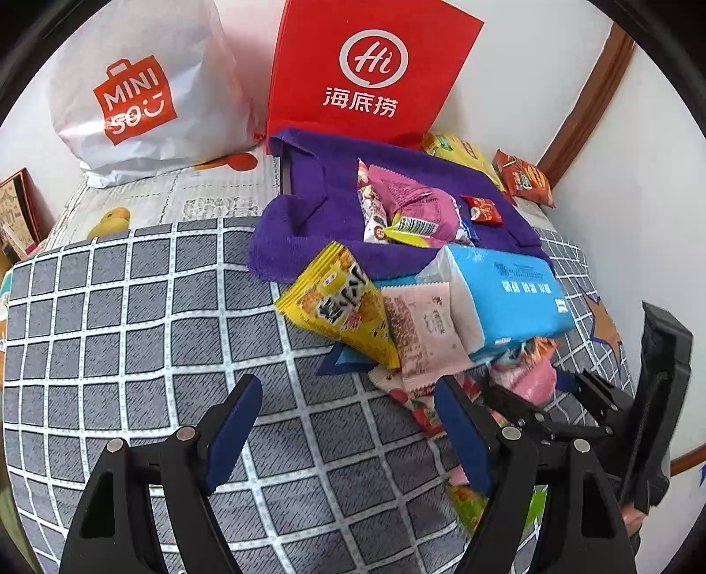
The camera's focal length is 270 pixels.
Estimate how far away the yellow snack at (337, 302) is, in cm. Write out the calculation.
True span ≈ 8.5 cm
Edge pixels: (303, 271), (398, 357)
Span in pixels = √((398 − 303)² + (357 − 271)²) = 128 px
Distance from the camera = focal length × true span / span in pixels = 270 × 8.5 / 128 = 17.9 cm
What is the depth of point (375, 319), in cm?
16.8
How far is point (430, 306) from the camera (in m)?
0.194
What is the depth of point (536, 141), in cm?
47.0
